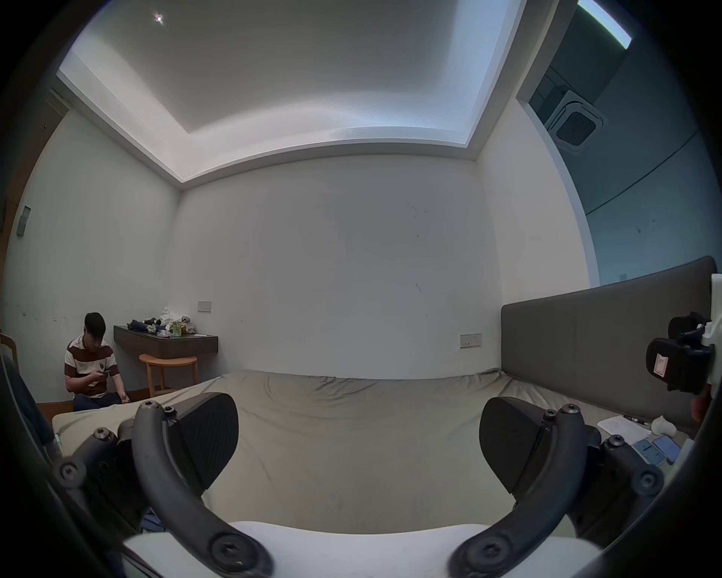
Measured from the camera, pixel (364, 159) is 1.7 m away.
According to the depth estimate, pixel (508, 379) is 1.1 m from the camera.
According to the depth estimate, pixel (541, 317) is 0.9 m from the camera.
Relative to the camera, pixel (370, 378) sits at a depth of 1.4 m.
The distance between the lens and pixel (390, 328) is 1.5 m.
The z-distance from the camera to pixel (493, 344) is 1.4 m.
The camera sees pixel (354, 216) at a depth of 1.6 m.
